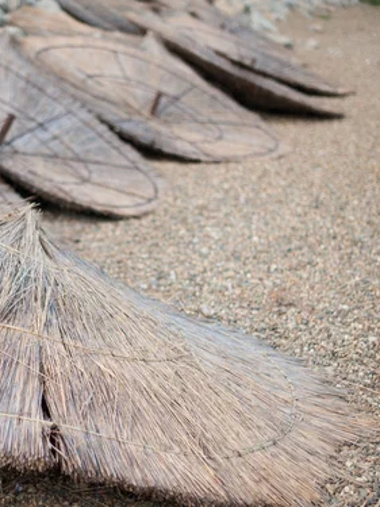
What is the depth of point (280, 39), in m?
8.641
